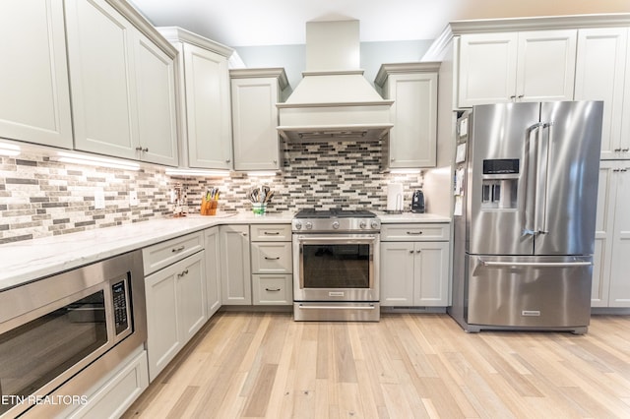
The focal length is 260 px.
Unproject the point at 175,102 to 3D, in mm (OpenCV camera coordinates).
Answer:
(-1222, -937, 2256)

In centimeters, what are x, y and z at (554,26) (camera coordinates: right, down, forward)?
(196, -150, 210)

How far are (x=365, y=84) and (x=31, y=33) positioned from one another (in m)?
2.21

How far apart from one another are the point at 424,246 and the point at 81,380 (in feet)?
7.69

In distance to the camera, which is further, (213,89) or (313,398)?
(213,89)

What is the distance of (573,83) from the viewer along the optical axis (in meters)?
2.13

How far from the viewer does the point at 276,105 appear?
2.41 m

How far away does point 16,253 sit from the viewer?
1088 mm

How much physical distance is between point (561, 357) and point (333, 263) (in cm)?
170

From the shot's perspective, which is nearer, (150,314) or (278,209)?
(150,314)

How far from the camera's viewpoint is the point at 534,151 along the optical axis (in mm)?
1903

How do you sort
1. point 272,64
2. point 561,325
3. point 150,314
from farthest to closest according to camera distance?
point 272,64, point 561,325, point 150,314

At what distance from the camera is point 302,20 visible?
2.51 meters

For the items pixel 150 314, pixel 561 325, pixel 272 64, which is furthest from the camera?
pixel 272 64

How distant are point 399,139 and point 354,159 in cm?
54

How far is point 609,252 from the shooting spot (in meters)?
2.22

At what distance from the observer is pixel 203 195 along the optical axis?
2.94 m

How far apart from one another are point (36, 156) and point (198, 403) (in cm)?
164

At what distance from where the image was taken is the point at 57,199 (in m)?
1.54

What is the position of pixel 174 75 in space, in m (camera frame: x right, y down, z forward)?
(-1.22, -1.17, 2.24)

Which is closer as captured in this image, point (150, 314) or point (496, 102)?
point (150, 314)

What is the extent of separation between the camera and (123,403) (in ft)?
4.07

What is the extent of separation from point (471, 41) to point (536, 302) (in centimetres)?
217
